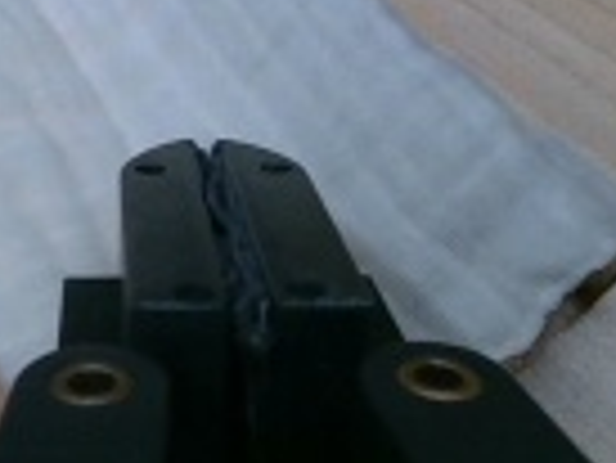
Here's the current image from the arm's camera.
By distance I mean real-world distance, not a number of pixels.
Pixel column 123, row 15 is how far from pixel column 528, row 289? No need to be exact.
55mm.

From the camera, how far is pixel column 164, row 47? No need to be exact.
113mm.

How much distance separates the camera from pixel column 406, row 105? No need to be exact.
108mm.

